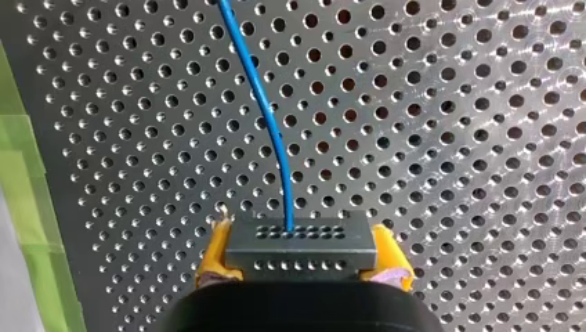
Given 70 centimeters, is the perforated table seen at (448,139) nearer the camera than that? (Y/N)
Y.
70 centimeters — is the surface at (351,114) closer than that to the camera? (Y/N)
Y.
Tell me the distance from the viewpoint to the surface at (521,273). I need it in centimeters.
29.6 centimeters.
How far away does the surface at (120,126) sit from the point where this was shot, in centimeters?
29.8 centimeters.
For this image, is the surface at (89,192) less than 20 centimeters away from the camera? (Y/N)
N.
